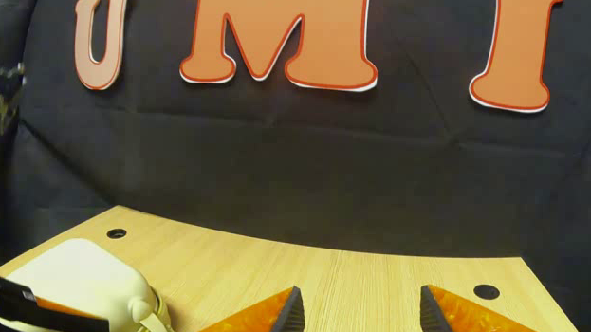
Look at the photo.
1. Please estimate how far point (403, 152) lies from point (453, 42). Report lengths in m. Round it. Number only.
0.22
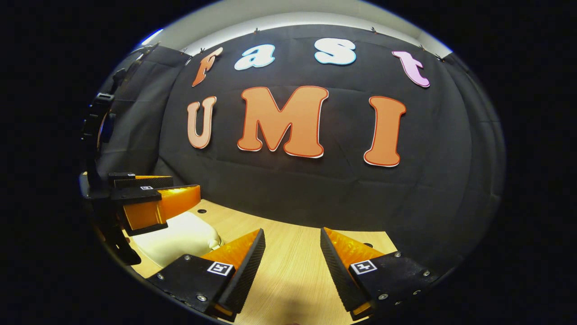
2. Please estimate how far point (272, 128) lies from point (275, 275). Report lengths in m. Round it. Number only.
0.57
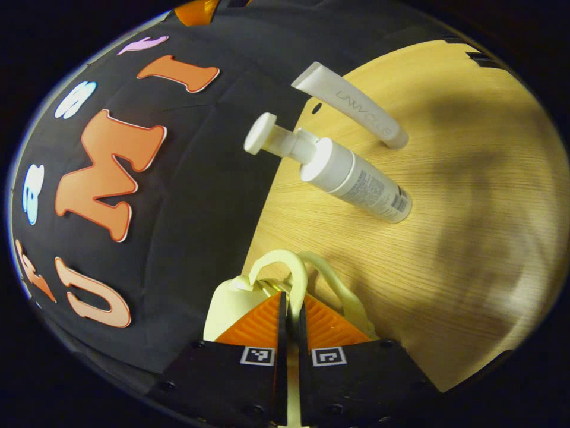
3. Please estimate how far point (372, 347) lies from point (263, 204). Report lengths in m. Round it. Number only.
0.62
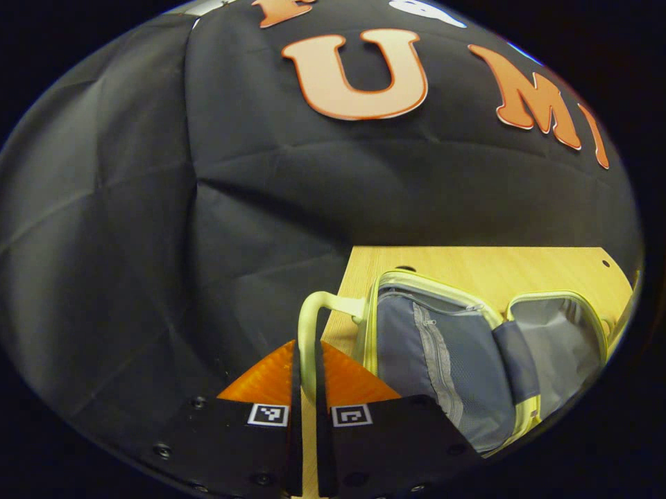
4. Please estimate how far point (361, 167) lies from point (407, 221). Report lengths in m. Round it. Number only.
0.21
